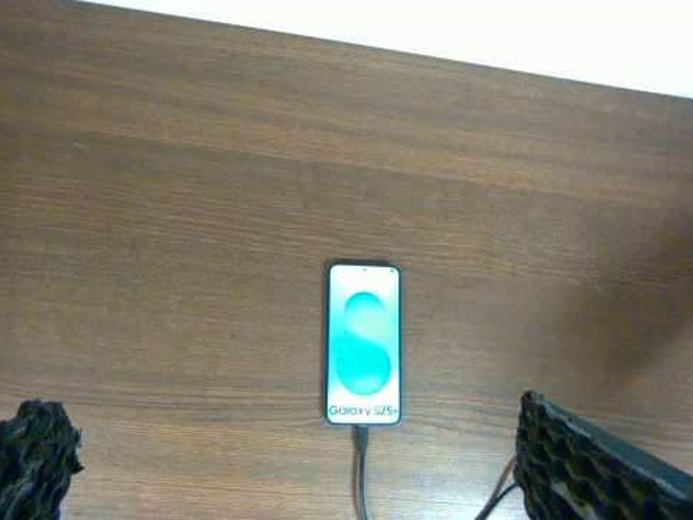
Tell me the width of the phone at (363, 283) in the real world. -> 0.074 metres, roughly.
